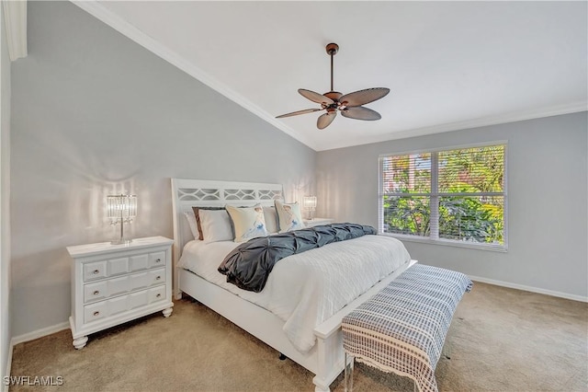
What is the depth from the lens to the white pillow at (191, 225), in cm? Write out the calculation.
Opposite edges: (187, 211), (198, 239)
Real size parallel to the image plane ≈ 39.6 cm
Apparent size = √((198 − 187)² + (239 − 211)²) = 30 px
Focal length ≈ 250 px
Depth = focal length × real size / apparent size = 250 × 39.6 / 30 = 330.0 cm
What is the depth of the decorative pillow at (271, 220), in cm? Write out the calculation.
Opposite edges: (269, 206), (273, 233)
Real size parallel to the image plane ≈ 40.5 cm
Apparent size = √((273 − 269)² + (233 − 206)²) = 27 px
Depth = focal length × real size / apparent size = 250 × 40.5 / 27 = 375.0 cm
